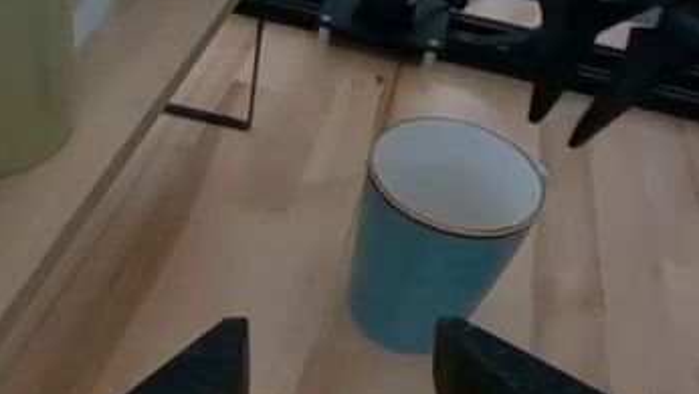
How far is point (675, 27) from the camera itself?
12.13 inches

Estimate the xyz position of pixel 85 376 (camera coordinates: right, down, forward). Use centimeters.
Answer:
(-15.2, 10.4, 35.9)

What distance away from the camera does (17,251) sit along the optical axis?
234mm

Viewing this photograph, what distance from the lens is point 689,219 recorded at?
0.560m

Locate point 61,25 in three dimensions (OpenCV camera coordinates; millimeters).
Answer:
(-111, -66, 246)

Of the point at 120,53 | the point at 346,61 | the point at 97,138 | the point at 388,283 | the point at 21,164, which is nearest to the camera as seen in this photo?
the point at 21,164

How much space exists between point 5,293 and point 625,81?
0.295 m

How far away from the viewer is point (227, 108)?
22.32 inches

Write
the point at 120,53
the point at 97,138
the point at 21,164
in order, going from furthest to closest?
the point at 120,53, the point at 97,138, the point at 21,164

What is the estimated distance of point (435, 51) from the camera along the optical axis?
26.12 inches

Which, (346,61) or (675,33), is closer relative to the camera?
(675,33)

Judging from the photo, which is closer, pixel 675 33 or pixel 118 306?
pixel 675 33

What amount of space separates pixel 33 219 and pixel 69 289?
17.2 cm

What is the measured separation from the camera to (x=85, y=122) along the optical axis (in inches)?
11.57

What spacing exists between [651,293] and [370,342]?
219 millimetres

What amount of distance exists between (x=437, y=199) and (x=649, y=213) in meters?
0.290

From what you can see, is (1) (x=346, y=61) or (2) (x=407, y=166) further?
(1) (x=346, y=61)

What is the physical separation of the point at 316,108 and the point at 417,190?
0.262 meters

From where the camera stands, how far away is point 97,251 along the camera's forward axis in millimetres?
428

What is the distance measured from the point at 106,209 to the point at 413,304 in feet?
0.765

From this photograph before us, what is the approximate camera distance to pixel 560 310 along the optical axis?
0.460 metres

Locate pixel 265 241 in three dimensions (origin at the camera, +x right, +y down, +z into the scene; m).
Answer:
(-0.060, 0.032, 0.460)

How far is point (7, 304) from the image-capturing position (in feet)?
0.713
